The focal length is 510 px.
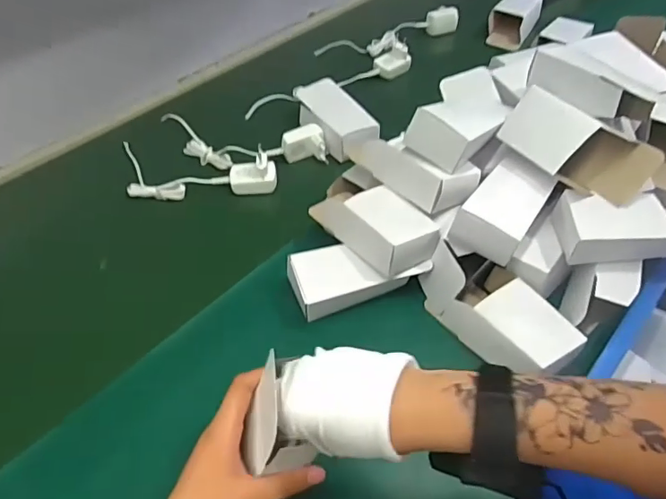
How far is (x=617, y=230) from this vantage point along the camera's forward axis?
483mm

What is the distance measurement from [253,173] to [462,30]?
603 millimetres

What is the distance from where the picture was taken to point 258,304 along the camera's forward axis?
544mm

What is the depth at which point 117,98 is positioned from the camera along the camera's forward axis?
2.922ft

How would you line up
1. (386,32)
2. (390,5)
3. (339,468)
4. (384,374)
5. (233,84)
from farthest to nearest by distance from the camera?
(390,5)
(386,32)
(233,84)
(339,468)
(384,374)

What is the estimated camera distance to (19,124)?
75.2cm

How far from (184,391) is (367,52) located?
0.70 meters

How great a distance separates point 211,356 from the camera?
0.51m

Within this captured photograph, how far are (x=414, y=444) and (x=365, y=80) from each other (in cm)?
69.2

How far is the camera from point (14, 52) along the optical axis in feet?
2.37

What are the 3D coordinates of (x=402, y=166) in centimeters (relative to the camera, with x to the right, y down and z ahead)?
(7.5, -9.0, 55.0)

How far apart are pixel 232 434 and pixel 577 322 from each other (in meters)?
0.33

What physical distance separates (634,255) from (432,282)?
0.20m

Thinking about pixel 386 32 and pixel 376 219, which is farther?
pixel 386 32

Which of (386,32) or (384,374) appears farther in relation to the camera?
(386,32)

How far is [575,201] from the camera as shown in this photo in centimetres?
49.7

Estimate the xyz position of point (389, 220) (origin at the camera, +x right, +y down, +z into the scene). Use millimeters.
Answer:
(59, -30, 529)

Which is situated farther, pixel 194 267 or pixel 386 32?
pixel 386 32

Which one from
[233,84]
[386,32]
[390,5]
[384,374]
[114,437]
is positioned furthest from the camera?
[390,5]

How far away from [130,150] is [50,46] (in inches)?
7.89

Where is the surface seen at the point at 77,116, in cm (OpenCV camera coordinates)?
(-41.5, -21.5, 83.1)

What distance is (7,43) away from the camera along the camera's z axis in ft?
2.32

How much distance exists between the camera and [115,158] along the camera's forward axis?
76.8cm
